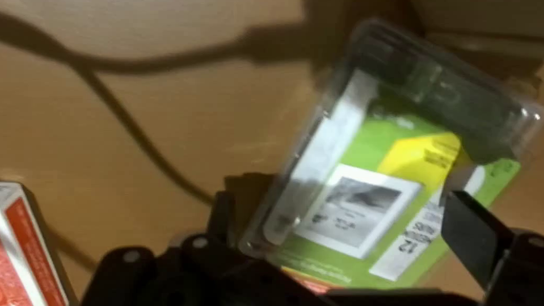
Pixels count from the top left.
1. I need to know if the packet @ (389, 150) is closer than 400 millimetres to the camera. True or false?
true
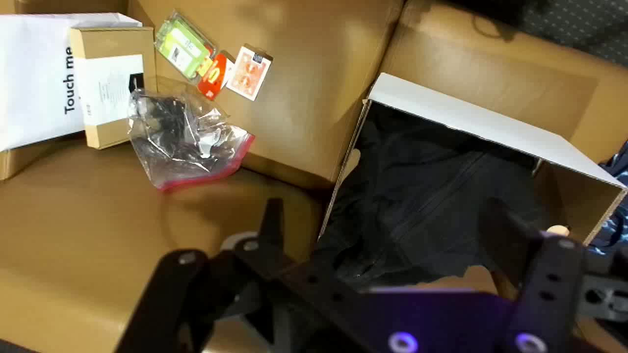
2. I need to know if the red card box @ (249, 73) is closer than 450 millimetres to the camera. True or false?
false
